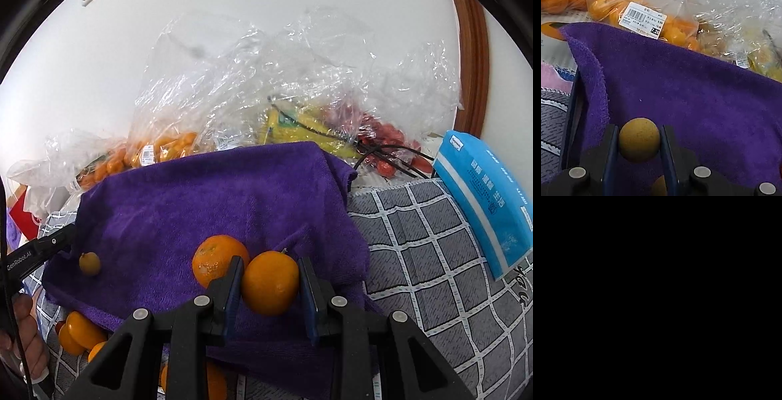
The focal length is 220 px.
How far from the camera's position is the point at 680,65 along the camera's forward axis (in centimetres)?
23.9

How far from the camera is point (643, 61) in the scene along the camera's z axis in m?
0.220

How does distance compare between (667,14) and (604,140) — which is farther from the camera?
(667,14)

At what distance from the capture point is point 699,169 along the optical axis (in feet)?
0.270

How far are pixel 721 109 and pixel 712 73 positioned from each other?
44 millimetres

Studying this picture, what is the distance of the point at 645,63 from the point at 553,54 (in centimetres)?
9.5

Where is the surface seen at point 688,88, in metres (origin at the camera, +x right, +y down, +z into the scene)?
(0.030, -0.011, 0.243)

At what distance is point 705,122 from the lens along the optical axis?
0.221m

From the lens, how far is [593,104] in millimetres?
138

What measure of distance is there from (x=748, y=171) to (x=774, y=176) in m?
0.043

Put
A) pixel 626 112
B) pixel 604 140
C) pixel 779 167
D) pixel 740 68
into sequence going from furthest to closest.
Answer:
pixel 740 68 > pixel 779 167 > pixel 626 112 > pixel 604 140

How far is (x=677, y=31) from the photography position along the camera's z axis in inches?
10.81

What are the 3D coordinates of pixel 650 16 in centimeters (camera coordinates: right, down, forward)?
(-1.4, -10.6, 26.8)

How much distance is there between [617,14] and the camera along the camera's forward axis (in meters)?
0.267

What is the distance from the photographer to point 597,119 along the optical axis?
0.130 m

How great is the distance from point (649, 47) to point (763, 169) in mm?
181

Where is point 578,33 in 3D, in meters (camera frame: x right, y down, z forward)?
(-0.072, -0.056, 0.175)

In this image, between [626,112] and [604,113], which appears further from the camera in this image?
[626,112]

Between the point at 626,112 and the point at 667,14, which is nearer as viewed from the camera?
the point at 626,112

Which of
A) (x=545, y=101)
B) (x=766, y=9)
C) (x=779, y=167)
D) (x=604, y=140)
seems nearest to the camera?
(x=604, y=140)

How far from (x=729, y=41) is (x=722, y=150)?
6.78 inches

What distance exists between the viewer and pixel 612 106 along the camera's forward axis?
18.1 cm

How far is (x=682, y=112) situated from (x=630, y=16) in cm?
14.4
